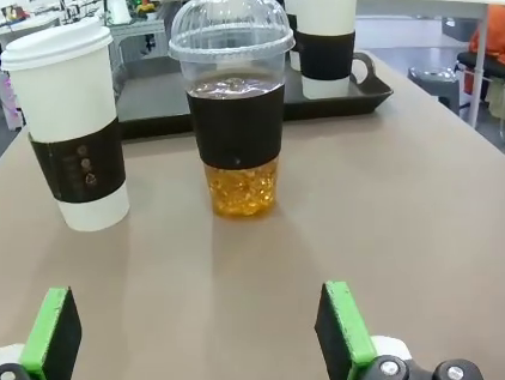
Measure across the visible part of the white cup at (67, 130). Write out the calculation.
Physical span ≈ 7.3 cm
Opposite edges: (29, 143), (116, 116)
Span in the image = sqrt((116 - 29)^2 + (143 - 116)^2) = 91 px
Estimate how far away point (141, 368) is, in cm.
23.8
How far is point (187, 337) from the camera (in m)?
0.257
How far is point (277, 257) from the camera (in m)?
0.314
